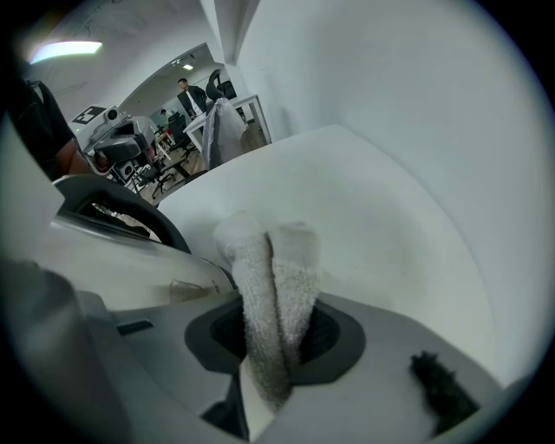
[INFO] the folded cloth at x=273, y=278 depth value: 0.070 metres
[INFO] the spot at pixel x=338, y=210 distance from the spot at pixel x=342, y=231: 0.033 metres
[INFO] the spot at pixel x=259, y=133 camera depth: 2.139 metres
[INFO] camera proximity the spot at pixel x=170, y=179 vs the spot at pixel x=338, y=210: The spot at pixel x=338, y=210
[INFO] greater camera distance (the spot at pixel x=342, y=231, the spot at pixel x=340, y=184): The spot at pixel x=340, y=184
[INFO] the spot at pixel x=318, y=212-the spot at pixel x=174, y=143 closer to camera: The spot at pixel x=318, y=212
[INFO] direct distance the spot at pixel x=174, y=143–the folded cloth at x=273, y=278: 4.649 metres
